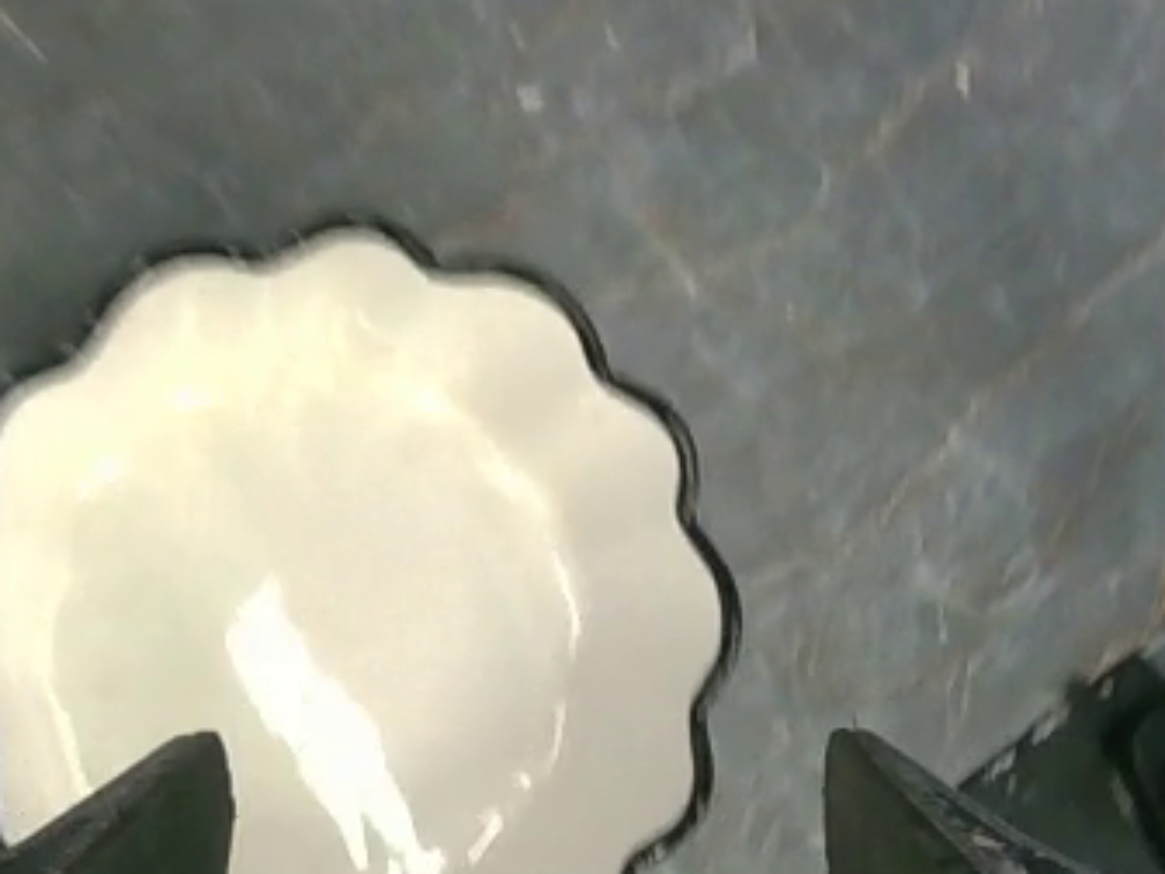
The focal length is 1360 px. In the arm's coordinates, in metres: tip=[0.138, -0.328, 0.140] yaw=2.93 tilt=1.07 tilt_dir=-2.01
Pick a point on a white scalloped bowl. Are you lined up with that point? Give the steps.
White scalloped bowl: pixel (334, 508)
Spot straight below the gripper: (286, 775)
Error right in the image ~ 0.008 m
Error up in the image ~ 0.053 m
Image right, in the arm's axes = (cos(yaw), sin(yaw)) = (cos(2.93), sin(2.93)) = (-0.978, 0.210)
Image up, in the arm's axes = (-sin(yaw), cos(yaw)) = (-0.210, -0.978)
Move = error right * image right + error up * image up = 0.008 * (-0.978, 0.210) + 0.053 * (-0.210, -0.978) = (-0.019, -0.050) m
Target = tip + move = (0.138, -0.328) + (-0.019, -0.050) = (0.119, -0.378) m
Length of the move = sqrt((-0.019)**2 + (-0.050)**2) = 0.053 m
Lined up (within 0.02 m)? 0.053 >= 0.02, so no
